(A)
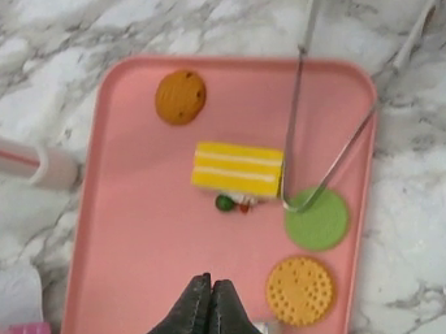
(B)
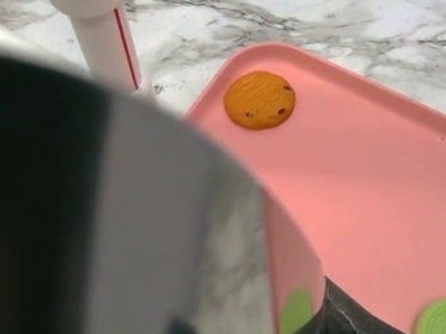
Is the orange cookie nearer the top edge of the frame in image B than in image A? yes
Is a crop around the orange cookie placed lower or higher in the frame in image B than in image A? higher
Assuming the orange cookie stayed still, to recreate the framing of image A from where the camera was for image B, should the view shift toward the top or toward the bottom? toward the top
